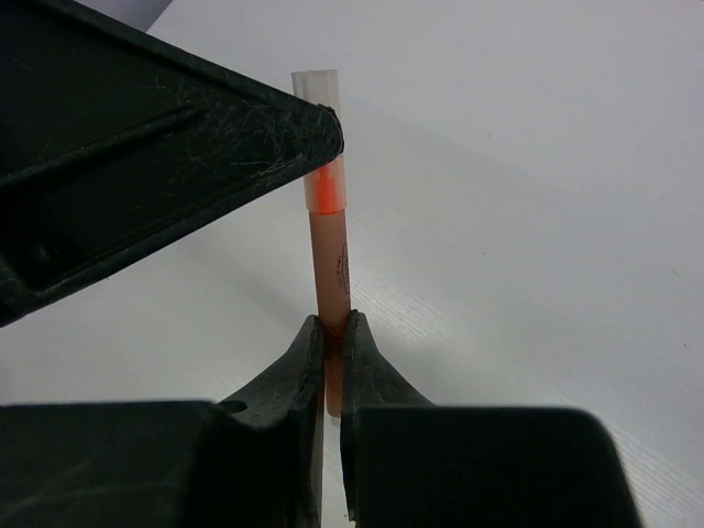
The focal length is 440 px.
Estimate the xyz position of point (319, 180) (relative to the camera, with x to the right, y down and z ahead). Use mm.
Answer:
(-10, -25, 124)

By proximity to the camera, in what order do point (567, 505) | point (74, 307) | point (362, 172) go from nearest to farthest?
point (567, 505) → point (362, 172) → point (74, 307)

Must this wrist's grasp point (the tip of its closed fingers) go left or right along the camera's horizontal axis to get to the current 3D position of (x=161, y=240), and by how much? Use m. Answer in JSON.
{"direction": "left", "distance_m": 0.038}

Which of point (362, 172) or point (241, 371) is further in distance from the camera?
point (362, 172)

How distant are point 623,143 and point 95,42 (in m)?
0.394

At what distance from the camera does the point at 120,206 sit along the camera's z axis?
9.4 cm

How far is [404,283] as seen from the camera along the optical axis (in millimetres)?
371

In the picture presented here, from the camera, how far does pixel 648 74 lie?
1.224 feet

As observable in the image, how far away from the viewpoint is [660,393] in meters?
0.301

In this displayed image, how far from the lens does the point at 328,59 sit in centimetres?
46.6

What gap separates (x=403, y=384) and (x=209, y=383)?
0.341 m

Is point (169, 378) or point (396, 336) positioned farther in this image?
point (169, 378)

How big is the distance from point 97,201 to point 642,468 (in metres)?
0.353

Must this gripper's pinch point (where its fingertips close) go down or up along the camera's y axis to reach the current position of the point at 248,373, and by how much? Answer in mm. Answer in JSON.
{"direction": "down", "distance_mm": 74}

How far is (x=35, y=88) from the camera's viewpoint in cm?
8.5

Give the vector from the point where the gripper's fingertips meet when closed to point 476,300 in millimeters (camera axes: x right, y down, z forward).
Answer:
(104, 8, 203)

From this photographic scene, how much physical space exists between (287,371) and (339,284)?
4.6cm

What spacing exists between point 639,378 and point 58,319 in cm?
53.3

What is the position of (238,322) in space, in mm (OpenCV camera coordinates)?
(-106, 51, 399)

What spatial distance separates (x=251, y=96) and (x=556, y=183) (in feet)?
1.077

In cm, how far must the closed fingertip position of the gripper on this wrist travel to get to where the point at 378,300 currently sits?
22.5

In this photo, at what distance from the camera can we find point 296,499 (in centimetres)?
6.4

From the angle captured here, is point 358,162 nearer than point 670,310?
No

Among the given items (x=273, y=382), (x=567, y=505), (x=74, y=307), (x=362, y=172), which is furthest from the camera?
(x=74, y=307)

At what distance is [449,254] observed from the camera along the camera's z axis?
36.9 cm

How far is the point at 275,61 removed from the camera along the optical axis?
483 mm

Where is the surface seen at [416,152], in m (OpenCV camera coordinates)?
(0.058, -0.107, 0.406)
